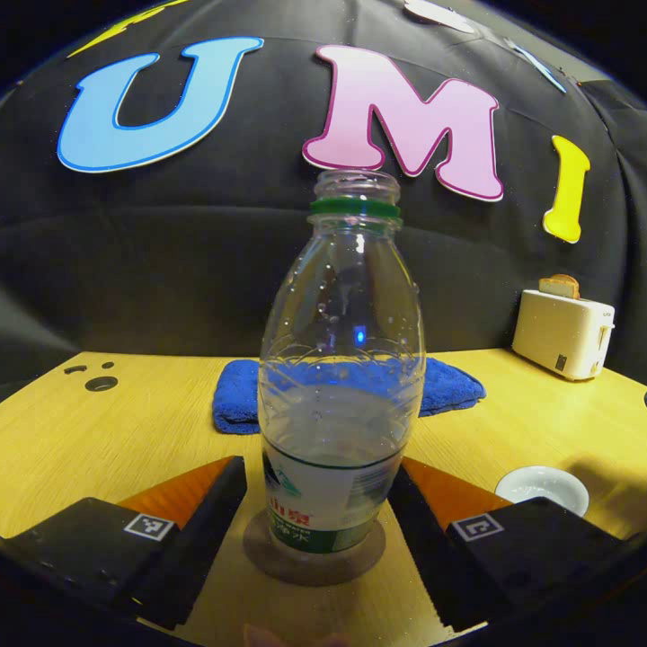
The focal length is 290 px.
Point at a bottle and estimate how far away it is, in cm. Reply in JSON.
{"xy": [337, 395], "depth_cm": 9.1}
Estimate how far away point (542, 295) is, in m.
0.422
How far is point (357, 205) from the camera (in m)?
0.089
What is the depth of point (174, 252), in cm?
34.8
